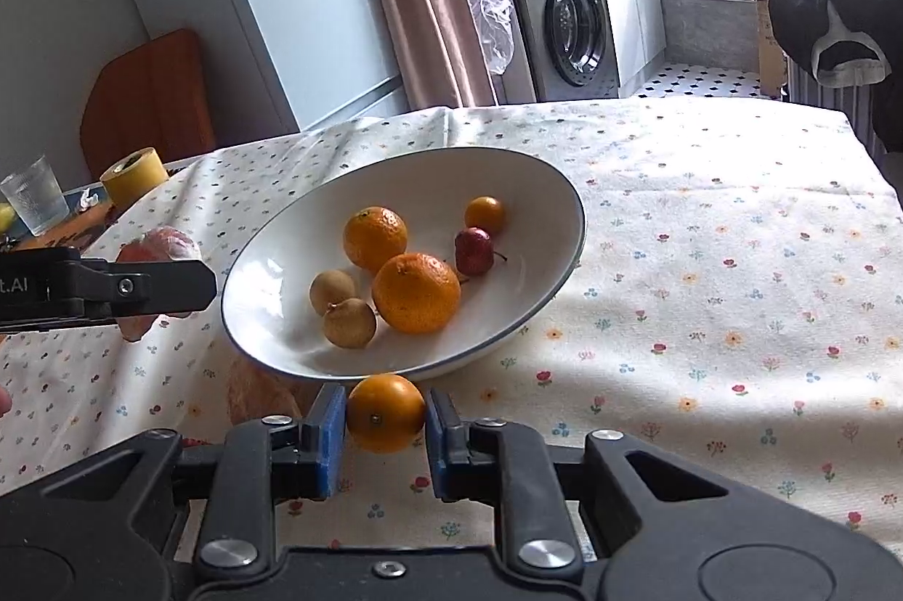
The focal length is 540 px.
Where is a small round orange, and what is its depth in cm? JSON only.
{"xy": [385, 414], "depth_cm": 12.1}
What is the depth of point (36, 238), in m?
0.688
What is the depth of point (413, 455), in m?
0.227
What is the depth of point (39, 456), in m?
0.292
